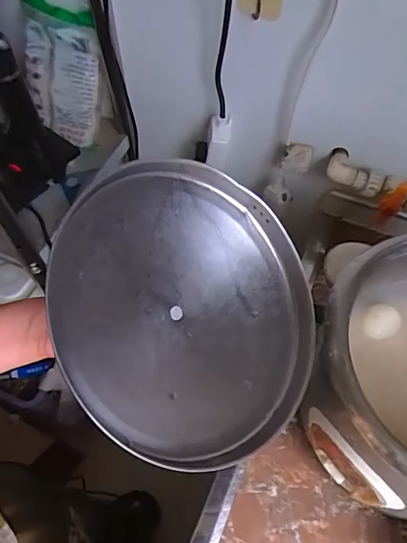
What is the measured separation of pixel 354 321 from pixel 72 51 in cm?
57.7

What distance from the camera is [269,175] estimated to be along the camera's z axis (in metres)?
0.75

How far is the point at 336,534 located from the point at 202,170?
45.1cm

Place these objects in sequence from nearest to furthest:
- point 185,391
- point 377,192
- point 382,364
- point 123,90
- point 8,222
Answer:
point 185,391 < point 382,364 < point 8,222 < point 377,192 < point 123,90

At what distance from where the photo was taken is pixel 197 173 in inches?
14.78

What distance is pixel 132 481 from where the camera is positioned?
120.1 cm

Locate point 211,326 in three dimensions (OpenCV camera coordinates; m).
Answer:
(0.007, 0.050, 0.383)

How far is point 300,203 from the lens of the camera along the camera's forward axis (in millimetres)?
750

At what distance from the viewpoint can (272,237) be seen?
41.7cm

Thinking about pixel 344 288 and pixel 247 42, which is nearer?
pixel 344 288

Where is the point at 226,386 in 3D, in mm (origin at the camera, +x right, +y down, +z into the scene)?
(20, 99, 366)

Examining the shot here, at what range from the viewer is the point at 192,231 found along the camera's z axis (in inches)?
15.48

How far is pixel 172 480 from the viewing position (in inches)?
47.01

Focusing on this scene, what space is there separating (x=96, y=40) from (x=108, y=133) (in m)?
0.19

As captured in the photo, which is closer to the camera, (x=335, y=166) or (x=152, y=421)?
(x=152, y=421)

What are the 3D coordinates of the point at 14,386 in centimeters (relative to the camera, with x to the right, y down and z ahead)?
(-50.3, 30.6, 109.9)

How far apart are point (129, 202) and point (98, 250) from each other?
0.05m

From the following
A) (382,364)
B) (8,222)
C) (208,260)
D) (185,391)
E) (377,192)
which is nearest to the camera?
(185,391)

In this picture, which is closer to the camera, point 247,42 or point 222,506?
point 222,506

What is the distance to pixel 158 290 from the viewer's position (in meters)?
0.37

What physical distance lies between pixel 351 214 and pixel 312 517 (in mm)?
478

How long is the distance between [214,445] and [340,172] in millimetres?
473

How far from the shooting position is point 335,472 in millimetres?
468
